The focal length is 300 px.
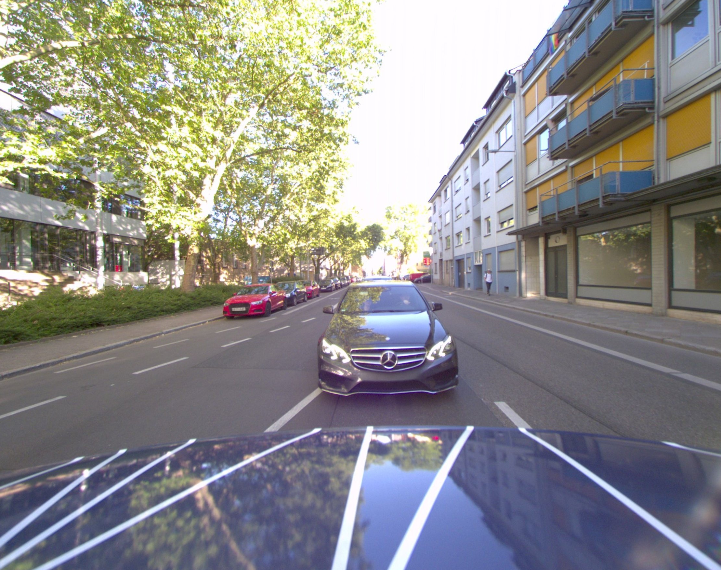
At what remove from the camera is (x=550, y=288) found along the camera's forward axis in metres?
14.4

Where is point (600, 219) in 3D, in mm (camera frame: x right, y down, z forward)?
(9172, -2496, 10832)

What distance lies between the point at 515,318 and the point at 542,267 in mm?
5716

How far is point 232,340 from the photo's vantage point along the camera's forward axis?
28.3 feet

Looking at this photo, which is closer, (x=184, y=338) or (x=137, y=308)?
(x=184, y=338)

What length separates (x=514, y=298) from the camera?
17.3 m

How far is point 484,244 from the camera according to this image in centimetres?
2294

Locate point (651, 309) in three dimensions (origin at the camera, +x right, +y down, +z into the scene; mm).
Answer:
(9262, 769, 9039)

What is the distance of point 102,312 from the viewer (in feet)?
33.4

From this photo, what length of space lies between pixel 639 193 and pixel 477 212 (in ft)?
53.2

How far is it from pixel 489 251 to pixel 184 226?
19594 millimetres

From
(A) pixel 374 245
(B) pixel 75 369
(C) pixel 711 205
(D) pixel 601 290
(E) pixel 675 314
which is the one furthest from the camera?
(A) pixel 374 245

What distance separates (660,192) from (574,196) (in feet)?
9.48

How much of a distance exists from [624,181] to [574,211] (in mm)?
1857

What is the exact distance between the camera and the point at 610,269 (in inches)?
485

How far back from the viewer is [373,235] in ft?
156

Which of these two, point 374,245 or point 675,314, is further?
point 374,245

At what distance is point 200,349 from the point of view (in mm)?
7637

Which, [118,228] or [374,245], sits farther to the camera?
[374,245]

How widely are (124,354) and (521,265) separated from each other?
18.3m

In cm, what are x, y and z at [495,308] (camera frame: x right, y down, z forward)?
(671, 115, 1436)

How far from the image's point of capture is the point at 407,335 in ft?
12.8

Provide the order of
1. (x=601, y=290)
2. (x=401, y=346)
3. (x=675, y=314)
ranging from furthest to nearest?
(x=601, y=290) > (x=675, y=314) > (x=401, y=346)
